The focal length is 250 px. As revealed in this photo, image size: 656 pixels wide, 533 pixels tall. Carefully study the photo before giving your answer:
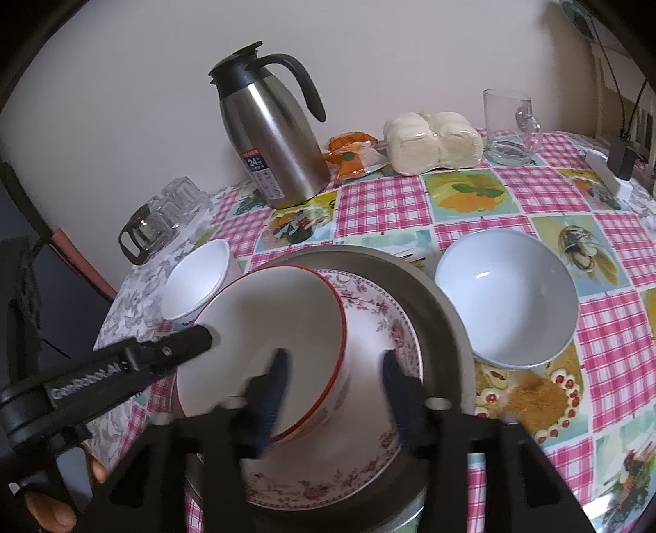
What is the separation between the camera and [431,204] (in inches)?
11.31

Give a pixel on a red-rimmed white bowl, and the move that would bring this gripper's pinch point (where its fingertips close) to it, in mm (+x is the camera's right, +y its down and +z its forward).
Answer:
[279,328], offset (-38, -9, 42)

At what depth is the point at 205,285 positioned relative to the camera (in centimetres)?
32.4

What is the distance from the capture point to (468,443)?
2.13 inches

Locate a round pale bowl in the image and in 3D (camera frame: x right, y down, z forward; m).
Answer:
(509,295), at (0.148, 0.006, 0.174)

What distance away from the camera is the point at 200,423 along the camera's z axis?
66 millimetres

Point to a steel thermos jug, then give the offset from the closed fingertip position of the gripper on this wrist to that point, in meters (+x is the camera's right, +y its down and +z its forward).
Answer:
(271, 135), offset (-0.089, -0.256, 0.177)

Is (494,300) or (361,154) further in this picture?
(361,154)

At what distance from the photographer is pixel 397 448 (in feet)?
0.346

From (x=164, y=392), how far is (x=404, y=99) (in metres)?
0.651

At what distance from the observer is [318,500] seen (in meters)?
0.100

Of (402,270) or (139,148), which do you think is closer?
(402,270)

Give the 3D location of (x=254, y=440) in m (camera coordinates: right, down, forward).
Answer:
(-0.024, 0.046, 0.065)

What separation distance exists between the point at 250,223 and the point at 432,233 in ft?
0.971

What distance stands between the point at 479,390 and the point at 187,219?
622mm

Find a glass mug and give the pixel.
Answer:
(509, 127)

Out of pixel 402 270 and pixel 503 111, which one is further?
pixel 503 111

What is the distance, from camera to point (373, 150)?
1.167 ft

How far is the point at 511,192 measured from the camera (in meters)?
0.252

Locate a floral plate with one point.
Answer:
(381, 328)

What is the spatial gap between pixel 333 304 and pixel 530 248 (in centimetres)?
16.7

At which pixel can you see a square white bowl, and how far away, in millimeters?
[197,279], 314 millimeters

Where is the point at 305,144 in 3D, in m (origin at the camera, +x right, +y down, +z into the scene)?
(-0.042, -0.222, 0.341)
